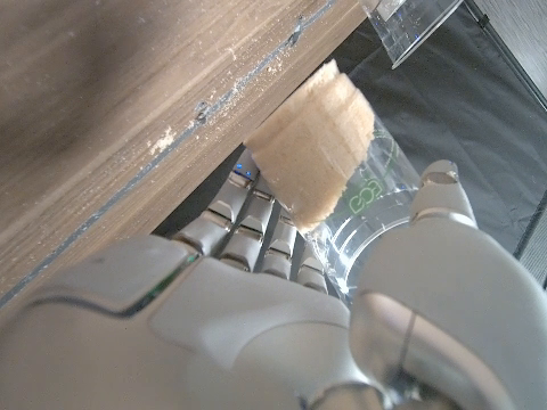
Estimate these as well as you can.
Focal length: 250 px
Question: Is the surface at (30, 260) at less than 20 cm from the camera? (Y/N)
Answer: N

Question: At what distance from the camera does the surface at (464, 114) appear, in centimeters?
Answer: 77.6 cm or so.

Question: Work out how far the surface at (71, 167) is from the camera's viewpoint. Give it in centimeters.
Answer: Roughly 19.5 cm.

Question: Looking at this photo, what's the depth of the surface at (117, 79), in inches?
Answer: Somewhere near 6.6 in.

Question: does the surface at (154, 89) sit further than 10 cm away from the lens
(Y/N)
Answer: Y

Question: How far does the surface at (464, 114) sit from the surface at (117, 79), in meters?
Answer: That's roughly 0.971 m.

